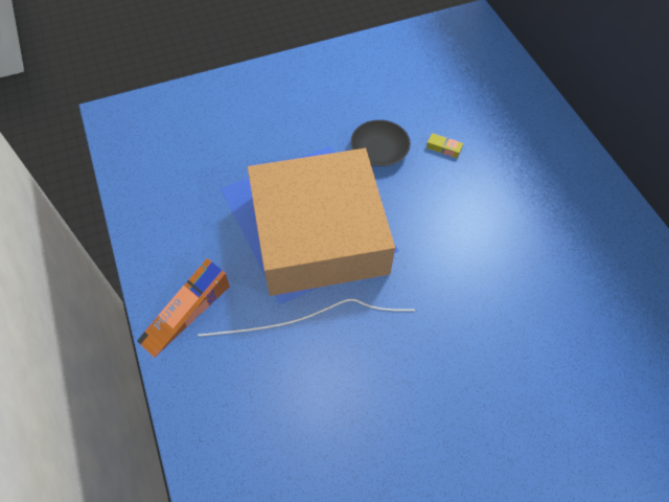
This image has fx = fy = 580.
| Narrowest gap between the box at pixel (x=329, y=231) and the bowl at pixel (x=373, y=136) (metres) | 0.021 |
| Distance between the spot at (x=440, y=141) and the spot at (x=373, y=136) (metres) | 0.129 |
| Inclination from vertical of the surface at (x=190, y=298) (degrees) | 74 |
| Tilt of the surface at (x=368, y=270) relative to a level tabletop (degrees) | 90 |
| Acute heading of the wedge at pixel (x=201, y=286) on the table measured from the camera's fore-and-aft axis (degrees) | 40 |
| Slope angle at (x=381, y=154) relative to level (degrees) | 0 |
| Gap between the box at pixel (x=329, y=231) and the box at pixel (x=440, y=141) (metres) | 0.145 |
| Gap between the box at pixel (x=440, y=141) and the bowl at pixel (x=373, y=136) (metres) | 0.034 |
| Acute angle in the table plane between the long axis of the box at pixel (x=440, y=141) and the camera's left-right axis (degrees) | 24 |
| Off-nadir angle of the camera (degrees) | 30 |
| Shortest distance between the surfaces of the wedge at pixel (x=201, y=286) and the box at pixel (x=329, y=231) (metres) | 0.062 |
